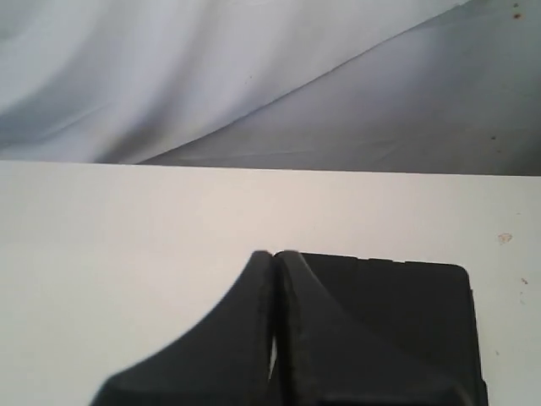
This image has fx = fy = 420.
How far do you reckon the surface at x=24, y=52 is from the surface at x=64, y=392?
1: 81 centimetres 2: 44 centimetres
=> 1
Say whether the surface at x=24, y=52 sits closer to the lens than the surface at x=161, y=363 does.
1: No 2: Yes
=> 1
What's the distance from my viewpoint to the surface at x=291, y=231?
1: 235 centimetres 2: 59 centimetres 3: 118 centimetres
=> 2
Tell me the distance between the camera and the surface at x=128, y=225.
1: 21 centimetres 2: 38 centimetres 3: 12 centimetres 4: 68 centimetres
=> 4
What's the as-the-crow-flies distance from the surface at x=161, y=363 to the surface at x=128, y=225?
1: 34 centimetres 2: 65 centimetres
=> 2
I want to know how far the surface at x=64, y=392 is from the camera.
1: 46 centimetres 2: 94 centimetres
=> 1
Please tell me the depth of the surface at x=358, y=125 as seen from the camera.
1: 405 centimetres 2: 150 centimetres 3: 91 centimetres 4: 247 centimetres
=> 3
